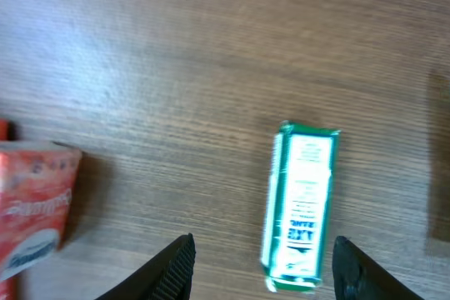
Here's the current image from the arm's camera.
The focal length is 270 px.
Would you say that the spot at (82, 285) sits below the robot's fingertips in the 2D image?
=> Yes.
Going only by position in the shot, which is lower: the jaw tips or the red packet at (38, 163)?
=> The jaw tips are lower in the shot.
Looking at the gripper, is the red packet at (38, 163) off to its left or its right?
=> Left!
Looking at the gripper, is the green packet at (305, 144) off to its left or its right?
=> Right!
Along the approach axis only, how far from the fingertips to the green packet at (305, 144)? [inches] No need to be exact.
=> The green packet at (305, 144): 3 in.
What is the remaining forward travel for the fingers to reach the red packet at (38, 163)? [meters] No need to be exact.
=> It's 0.06 m.
